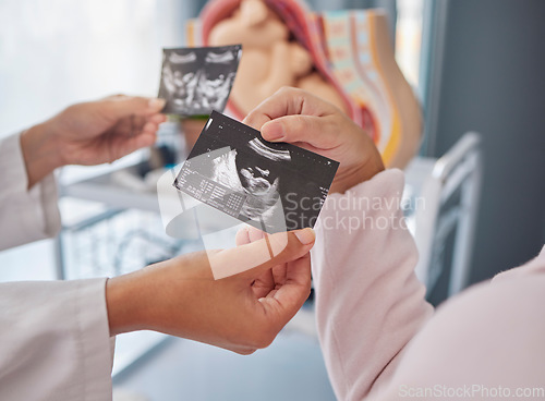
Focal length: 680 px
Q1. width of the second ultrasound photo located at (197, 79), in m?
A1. My estimate is 0.090 m.

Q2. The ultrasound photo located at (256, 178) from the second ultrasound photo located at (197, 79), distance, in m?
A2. Somewhere around 0.229 m.

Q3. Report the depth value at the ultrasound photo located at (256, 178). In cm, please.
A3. Roughly 47.7 cm.

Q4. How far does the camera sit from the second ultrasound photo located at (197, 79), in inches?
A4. Roughly 26.4 in.

